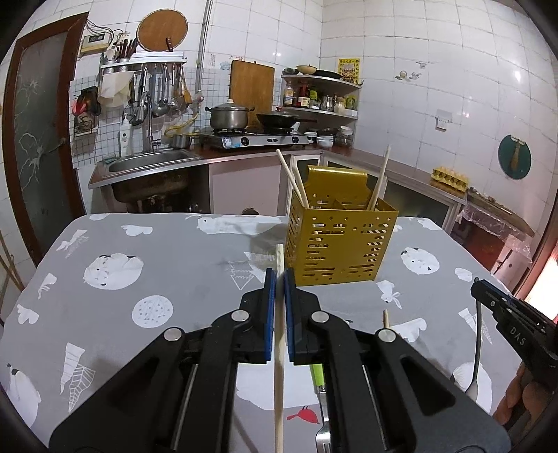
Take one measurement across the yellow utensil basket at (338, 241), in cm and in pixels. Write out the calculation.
Physical size ~ 18.3 cm
Edge pixels: (335, 283), (349, 169)
Size in pixels = sqrt((349 - 335)**2 + (283 - 169)**2) = 115 px
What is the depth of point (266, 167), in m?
1.343
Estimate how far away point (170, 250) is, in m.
0.355
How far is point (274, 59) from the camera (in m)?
1.548
